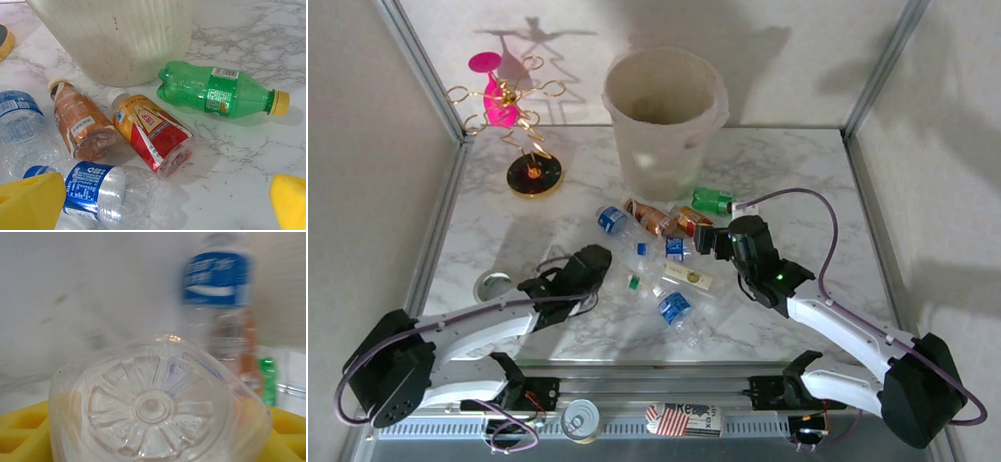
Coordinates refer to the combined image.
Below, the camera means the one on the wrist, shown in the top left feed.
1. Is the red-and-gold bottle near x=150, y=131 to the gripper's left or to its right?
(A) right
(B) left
B
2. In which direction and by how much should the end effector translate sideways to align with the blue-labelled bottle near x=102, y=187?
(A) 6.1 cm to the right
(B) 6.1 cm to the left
B
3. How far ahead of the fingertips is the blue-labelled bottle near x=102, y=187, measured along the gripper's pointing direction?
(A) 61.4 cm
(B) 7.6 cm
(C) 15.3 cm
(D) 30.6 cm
B
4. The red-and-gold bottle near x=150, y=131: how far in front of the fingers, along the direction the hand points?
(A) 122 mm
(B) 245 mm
A
